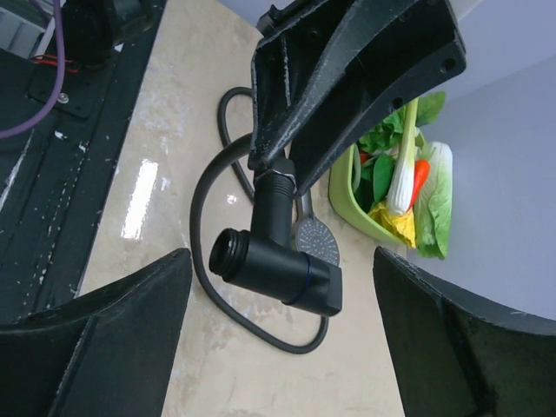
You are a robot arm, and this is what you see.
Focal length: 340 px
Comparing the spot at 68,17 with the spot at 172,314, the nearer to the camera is the spot at 172,314.
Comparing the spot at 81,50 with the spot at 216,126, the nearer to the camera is the spot at 81,50.
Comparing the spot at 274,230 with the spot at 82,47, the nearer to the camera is the spot at 274,230.
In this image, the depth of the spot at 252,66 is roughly 0.199m.
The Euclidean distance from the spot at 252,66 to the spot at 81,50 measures 0.349m.
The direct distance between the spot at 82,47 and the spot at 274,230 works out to 0.420m.
